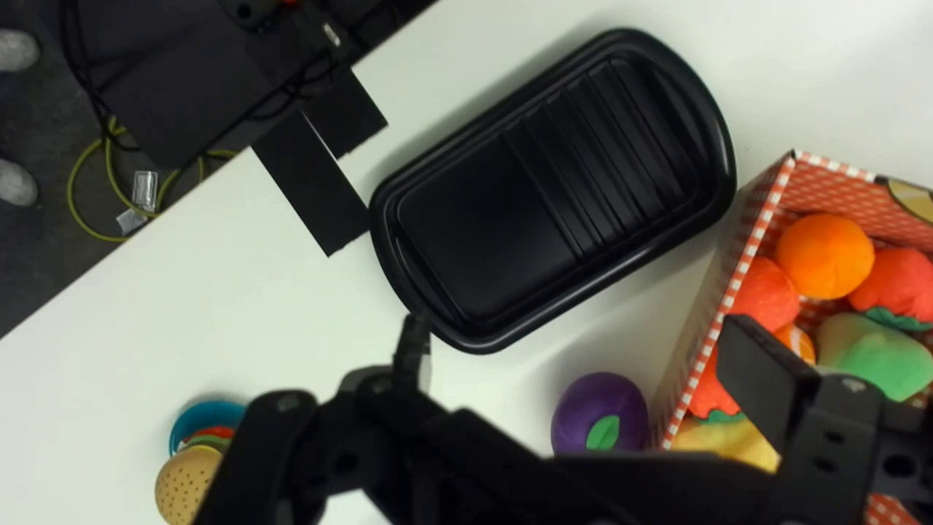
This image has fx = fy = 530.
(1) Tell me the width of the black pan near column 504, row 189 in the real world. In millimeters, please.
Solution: about 157 mm
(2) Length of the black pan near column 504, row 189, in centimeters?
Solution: about 26.2 cm
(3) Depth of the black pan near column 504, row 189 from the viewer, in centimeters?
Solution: about 41.1 cm
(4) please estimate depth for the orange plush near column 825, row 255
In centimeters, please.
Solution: about 34.2 cm
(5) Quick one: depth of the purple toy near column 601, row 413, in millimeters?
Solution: about 374 mm
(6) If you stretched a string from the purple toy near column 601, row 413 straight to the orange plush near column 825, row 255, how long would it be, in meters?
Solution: about 0.177 m
